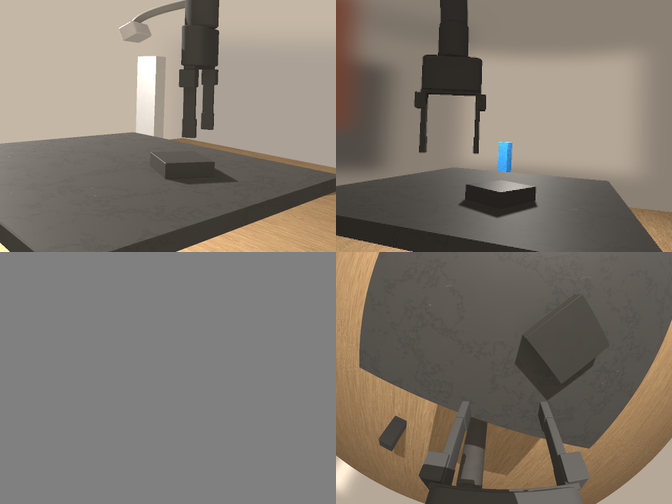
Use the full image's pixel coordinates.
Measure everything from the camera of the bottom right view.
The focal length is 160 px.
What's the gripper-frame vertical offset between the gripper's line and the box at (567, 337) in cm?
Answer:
7.8 centimetres up.
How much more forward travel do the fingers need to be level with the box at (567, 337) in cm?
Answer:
About 7.1 centimetres.
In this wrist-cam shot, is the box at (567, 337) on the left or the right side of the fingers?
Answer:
Right.
